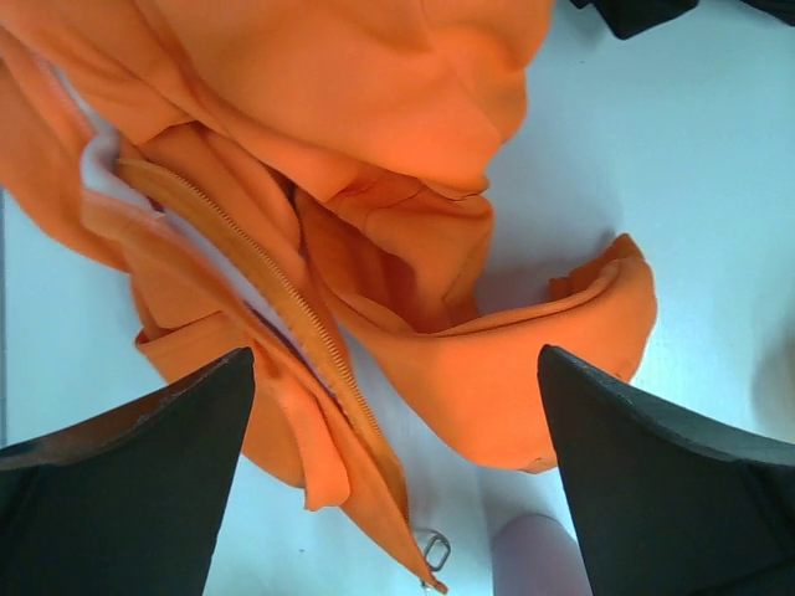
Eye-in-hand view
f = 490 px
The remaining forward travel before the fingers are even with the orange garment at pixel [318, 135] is 5.4in.
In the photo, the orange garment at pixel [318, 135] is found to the left of the gripper.
